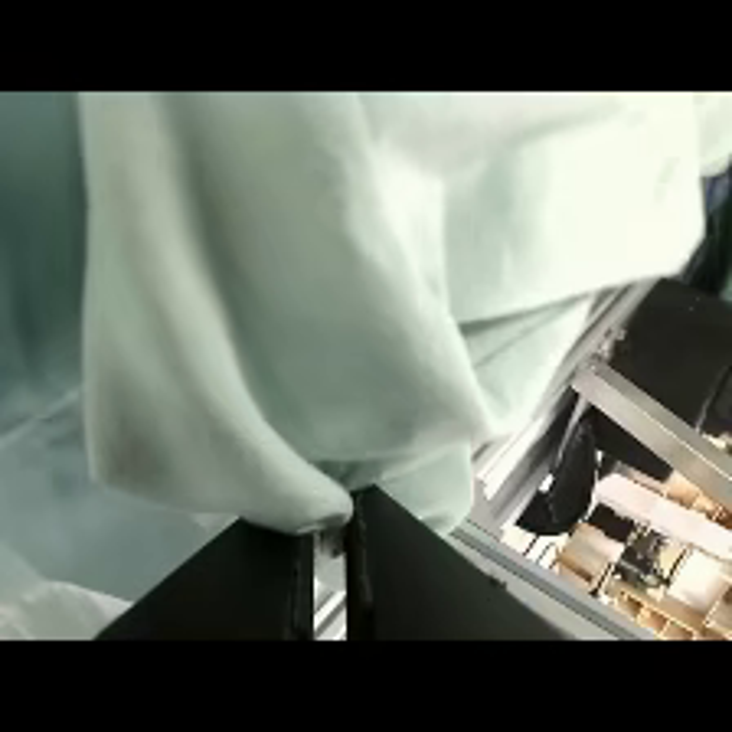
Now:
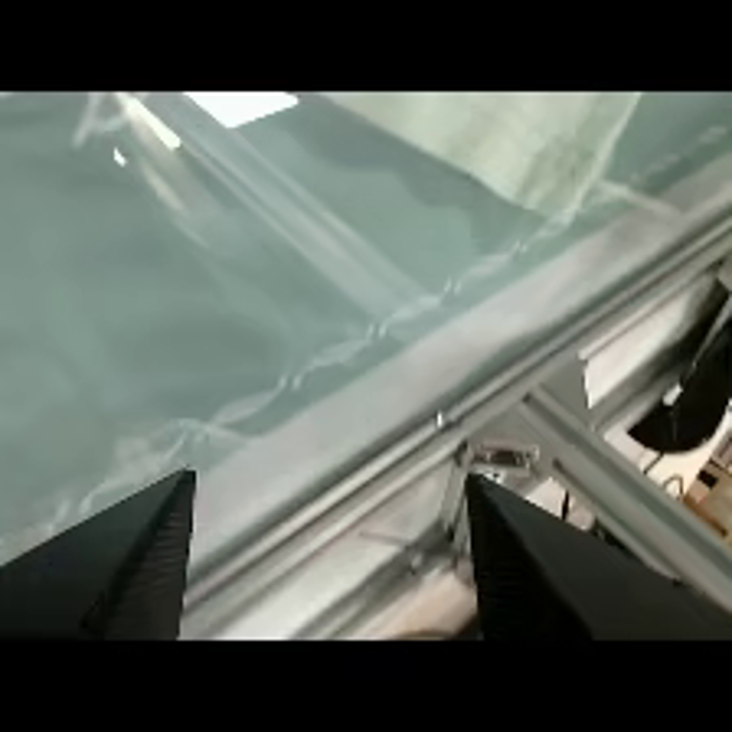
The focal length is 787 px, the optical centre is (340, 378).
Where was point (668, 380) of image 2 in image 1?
[542, 471]
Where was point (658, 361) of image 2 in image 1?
[531, 454]
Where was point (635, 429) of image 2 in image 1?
[521, 520]
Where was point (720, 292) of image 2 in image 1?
[571, 393]
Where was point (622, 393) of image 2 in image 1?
[507, 489]
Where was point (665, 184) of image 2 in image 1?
hidden
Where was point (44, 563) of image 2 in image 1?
on the gripper
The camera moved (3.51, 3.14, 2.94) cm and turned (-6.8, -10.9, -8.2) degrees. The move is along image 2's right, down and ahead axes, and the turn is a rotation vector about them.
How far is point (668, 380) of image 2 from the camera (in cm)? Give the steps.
In image 1: (542, 471)
Lens distortion: small
With the camera's turn undone = (542, 471) rotated by (6.8, 10.9, 8.2) degrees = (699, 421)
Parallax in y = 421 - 380 = 41 px
Pixels from centre = 421 - 378 = 43 px
Depth = (focal length * move down - pixels from centre * move ahead) / parallax = (787 * 3.14 - 43 * 2.94) / 41 = (2471.18 - 126.42) / 41 = 2344.76 / 41 = 57.2 cm
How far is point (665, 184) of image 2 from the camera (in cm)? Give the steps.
In image 1: hidden, so can't triangulate
Depth by eye: about 35.0 cm
